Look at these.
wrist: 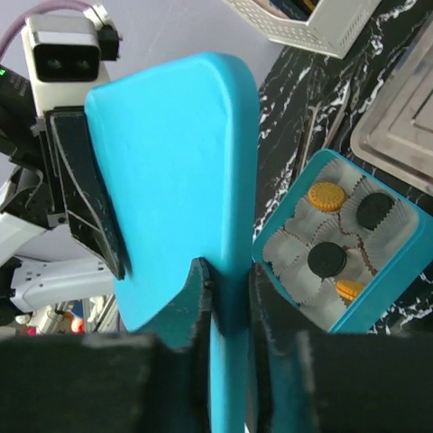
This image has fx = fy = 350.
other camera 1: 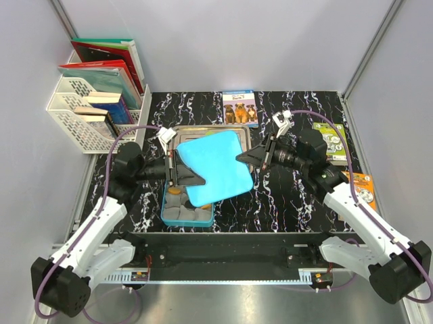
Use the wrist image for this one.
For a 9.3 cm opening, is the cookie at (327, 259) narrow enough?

yes

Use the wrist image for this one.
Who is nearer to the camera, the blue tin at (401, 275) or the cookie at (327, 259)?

the blue tin

